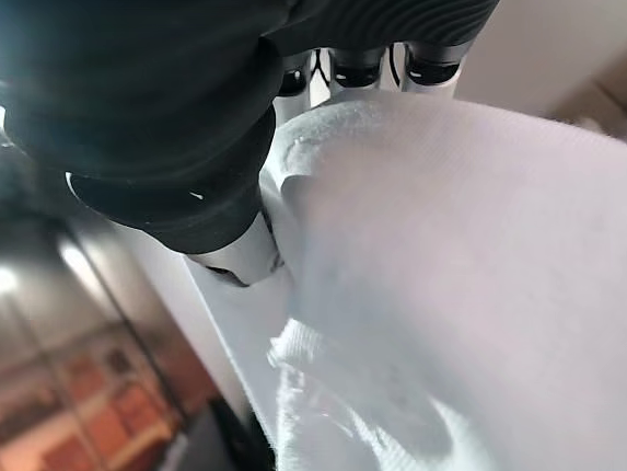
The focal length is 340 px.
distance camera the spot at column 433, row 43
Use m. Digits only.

0.087

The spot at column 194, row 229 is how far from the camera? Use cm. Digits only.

7.1

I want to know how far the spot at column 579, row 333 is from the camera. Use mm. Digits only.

78

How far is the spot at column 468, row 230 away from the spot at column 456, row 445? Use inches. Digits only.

2.0

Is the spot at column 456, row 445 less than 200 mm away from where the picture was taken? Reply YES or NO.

YES.

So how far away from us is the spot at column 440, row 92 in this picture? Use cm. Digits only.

10.8

